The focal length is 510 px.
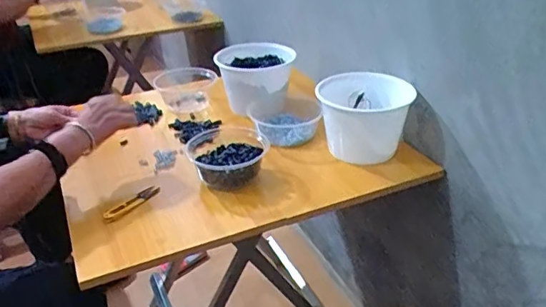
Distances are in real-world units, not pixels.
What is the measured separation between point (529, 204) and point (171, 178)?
1.897 ft

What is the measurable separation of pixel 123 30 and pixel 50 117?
25.46 inches

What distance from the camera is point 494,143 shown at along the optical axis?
2.481 feet

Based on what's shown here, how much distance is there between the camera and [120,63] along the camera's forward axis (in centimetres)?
218.8

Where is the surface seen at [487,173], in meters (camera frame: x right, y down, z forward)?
(0.330, 0.031, 0.781)

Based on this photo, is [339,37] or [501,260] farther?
[339,37]

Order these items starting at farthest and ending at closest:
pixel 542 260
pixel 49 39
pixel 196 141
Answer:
1. pixel 49 39
2. pixel 196 141
3. pixel 542 260

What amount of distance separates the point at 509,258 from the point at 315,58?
69.1 cm

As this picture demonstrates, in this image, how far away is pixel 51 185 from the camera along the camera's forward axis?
2.762 ft

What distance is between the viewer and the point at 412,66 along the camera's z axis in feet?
2.911

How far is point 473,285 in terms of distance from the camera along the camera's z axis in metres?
0.873

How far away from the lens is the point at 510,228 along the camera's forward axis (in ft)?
2.481

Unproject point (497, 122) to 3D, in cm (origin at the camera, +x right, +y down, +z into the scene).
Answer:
(32.8, -4.5, 74.3)

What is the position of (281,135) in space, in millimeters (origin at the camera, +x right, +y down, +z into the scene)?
(16, -36, 996)

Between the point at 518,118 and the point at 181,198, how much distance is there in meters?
0.528

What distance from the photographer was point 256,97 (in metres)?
1.021

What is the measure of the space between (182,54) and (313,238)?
1.481 meters

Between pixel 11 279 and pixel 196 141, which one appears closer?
pixel 11 279

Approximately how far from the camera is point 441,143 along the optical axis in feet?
2.958

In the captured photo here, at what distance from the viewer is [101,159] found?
42.15 inches

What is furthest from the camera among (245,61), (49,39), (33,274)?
(49,39)

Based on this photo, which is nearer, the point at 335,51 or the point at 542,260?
the point at 542,260

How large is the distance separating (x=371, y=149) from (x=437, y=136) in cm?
12.7
